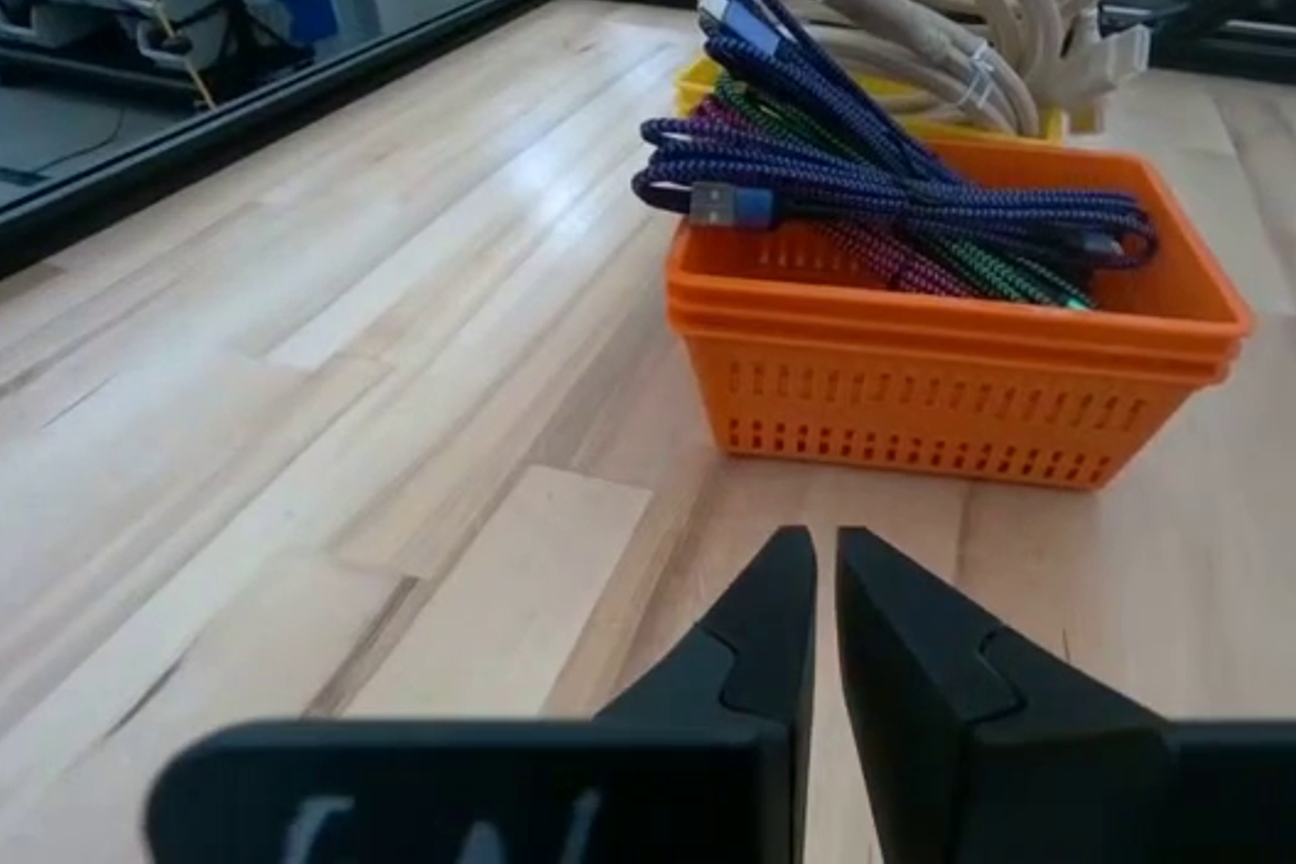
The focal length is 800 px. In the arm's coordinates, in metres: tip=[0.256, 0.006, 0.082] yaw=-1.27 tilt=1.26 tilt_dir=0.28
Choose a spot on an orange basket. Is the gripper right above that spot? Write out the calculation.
Orange basket: at (855, 374)
Going straight down, the gripper lands: below the picture
Offset right in the picture: about 0.021 m
Offset up in the picture: about 0.111 m
Picture right, in the arm's axes = (cos(yaw), sin(yaw)) = (cos(-1.27), sin(-1.27)) = (0.296, -0.955)
Picture up, in the arm's axes = (-sin(yaw), cos(yaw)) = (0.955, 0.296)
Move = offset right * picture right + offset up * picture up = 0.021 * (0.296, -0.955) + 0.111 * (0.955, 0.296) = (0.112, 0.013) m
Target = tip + move = (0.256, 0.006) + (0.112, 0.013) = (0.368, 0.019) m
Distance to move = sqrt(0.112^2 + 0.013^2) = 0.113 m
Lined up (within 0.02 m)? 0.113 >= 0.02, so no
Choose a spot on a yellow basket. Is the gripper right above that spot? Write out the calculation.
Yellow basket: at (948, 131)
Going straight down, the gripper lands: below the picture
Offset right in the picture: about 0.059 m
Offset up in the picture: about 0.215 m
Picture right, in the arm's axes = (cos(yaw), sin(yaw)) = (cos(-1.27), sin(-1.27)) = (0.296, -0.955)
Picture up, in the arm's axes = (-sin(yaw), cos(yaw)) = (0.955, 0.296)
Move = offset right * picture right + offset up * picture up = 0.059 * (0.296, -0.955) + 0.215 * (0.955, 0.296) = (0.223, 0.007) m
Target = tip + move = (0.256, 0.006) + (0.223, 0.007) = (0.479, 0.013) m
Distance to move = sqrt(0.223^2 + 0.007^2) = 0.223 m
Lined up (within 0.02 m)? 0.223 >= 0.02, so no
